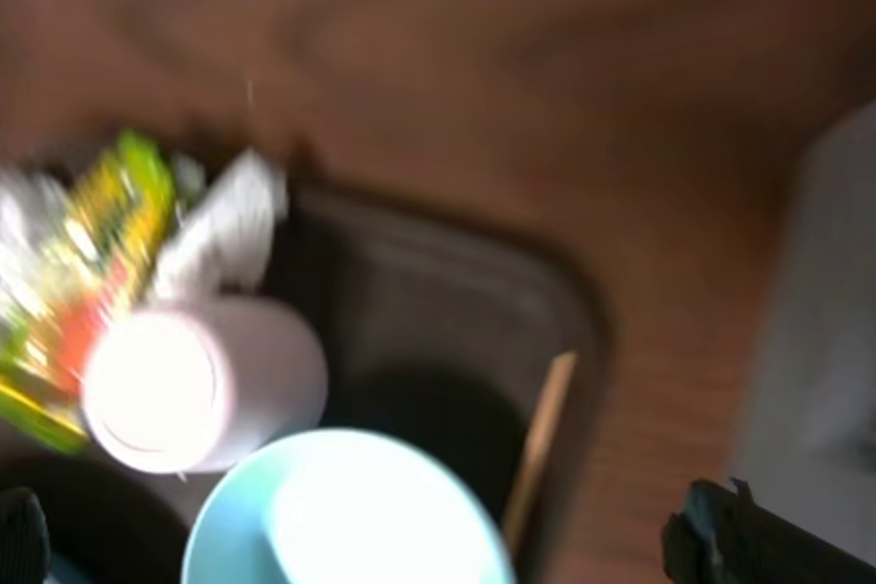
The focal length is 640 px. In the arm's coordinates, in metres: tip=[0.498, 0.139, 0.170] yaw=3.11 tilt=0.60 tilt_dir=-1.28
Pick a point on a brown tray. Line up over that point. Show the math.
Brown tray: at (442, 310)
Going straight down, the gripper lands at: (429, 457)
Gap right in the image ≈ 0.002 m
Gap up in the image ≈ 0.057 m
Image right, in the arm's axes = (cos(yaw), sin(yaw)) = (cos(3.11), sin(3.11)) = (-1.000, 0.032)
Image up, in the arm's axes = (-sin(yaw), cos(yaw)) = (-0.032, -1.000)
Move = gap right * image right + gap up * image up = 0.002 * (-1.000, 0.032) + 0.057 * (-0.032, -1.000) = (-0.004, -0.057) m
New position = tip + move = (0.498, 0.139) + (-0.004, -0.057) = (0.494, 0.082) m
Length of the move = sqrt((-0.004)^2 + (-0.057)^2) = 0.057 m
Lined up before the move (within 0.02 m)? 0.057 >= 0.02, so no
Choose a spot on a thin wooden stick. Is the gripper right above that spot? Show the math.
Thin wooden stick: at (539, 438)
Going straight down, the gripper lands at: (429, 457)
Gap right in the image ≈ 0.040 m
Gap up in the image ≈ 0.004 m
Image right, in the arm's axes = (cos(yaw), sin(yaw)) = (cos(3.11), sin(3.11)) = (-1.000, 0.032)
Image up, in the arm's axes = (-sin(yaw), cos(yaw)) = (-0.032, -1.000)
Move = gap right * image right + gap up * image up = 0.040 * (-1.000, 0.032) + 0.004 * (-0.032, -1.000) = (-0.040, -0.003) m
New position = tip + move = (0.498, 0.139) + (-0.040, -0.003) = (0.458, 0.136) m
Length of the move = sqrt((-0.040)^2 + (-0.003)^2) = 0.040 m
Lined up (within 0.02 m)? 0.040 >= 0.02, so no
